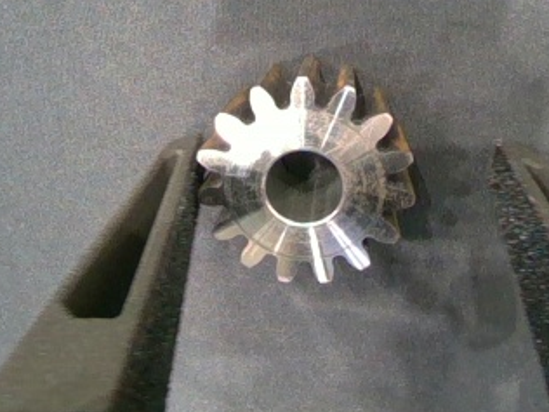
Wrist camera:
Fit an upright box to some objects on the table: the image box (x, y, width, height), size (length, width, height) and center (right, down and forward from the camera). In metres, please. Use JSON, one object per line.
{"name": "silver metal gear", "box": [196, 57, 219, 226], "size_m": [0.039, 0.039, 0.026], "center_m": [0.007, -0.009, 0.118]}

